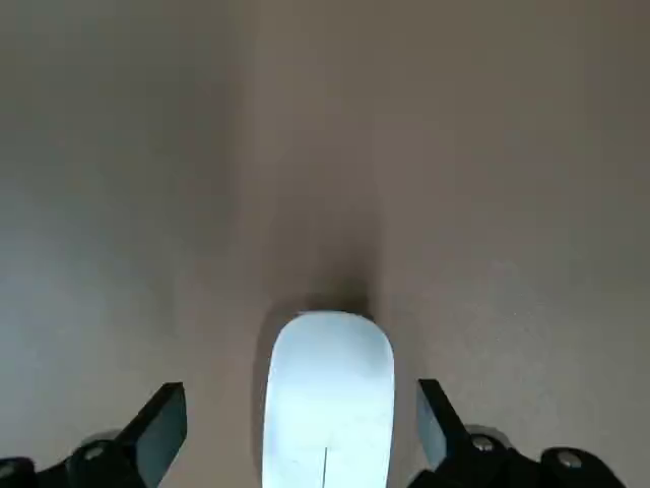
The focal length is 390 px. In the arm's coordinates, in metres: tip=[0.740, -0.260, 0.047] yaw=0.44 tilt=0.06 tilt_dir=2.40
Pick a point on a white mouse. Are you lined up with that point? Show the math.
White mouse: at (330, 388)
Where the gripper would land: (308, 364)
Gap right in the picture ≈ 0.009 m
Gap up in the picture ≈ -0.011 m
Picture right, in the arm's axes = (cos(yaw), sin(yaw)) = (cos(0.44), sin(0.44)) = (0.905, 0.426)
Picture up, in the arm's axes = (-sin(yaw), cos(yaw)) = (-0.426, 0.905)
Move = gap right · picture right + gap up · picture up = 0.009 · (0.905, 0.426) + (-0.011) · (-0.426, 0.905) = (0.013, -0.006) m
Target = tip + move = (0.740, -0.260) + (0.013, -0.006) = (0.753, -0.266) m
Distance to move = √(0.013² + (-0.006)²) = 0.014 m
Lined up (within 0.02 m)? 0.014 < 0.02, so yes
